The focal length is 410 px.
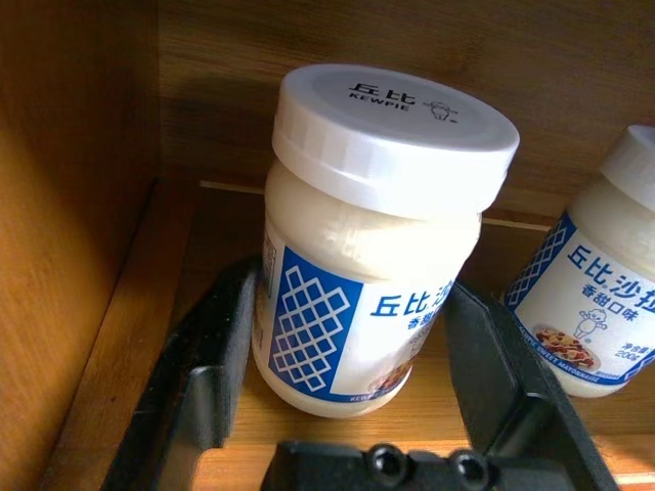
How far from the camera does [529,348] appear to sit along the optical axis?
0.261ft

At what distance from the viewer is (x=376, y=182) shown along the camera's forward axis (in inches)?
2.75

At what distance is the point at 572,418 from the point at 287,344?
0.205ft

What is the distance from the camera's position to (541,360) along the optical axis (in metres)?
0.08

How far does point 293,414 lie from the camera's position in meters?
0.12

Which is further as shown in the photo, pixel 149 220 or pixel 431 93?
pixel 149 220

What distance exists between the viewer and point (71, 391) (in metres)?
0.11

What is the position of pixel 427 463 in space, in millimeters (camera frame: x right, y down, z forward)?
(15, 33, 61)

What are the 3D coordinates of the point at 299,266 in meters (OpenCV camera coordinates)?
(-0.006, 0.004, 0.087)

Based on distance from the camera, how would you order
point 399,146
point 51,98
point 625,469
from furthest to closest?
point 625,469
point 51,98
point 399,146

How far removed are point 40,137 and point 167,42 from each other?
0.370 ft

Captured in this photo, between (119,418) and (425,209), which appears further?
(119,418)

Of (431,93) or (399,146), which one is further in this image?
(431,93)

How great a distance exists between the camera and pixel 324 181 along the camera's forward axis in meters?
0.07

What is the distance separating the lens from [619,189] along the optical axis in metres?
0.13

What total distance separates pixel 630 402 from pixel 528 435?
12.1cm

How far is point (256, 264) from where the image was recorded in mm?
105

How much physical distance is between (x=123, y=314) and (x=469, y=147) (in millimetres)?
126

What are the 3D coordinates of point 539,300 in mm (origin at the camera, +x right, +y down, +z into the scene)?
(81, 20, 154)

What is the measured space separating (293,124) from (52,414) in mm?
97

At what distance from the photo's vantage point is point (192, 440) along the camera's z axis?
0.07 meters

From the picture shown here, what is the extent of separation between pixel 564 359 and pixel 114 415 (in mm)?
154

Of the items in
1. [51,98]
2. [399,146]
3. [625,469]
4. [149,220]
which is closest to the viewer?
[399,146]
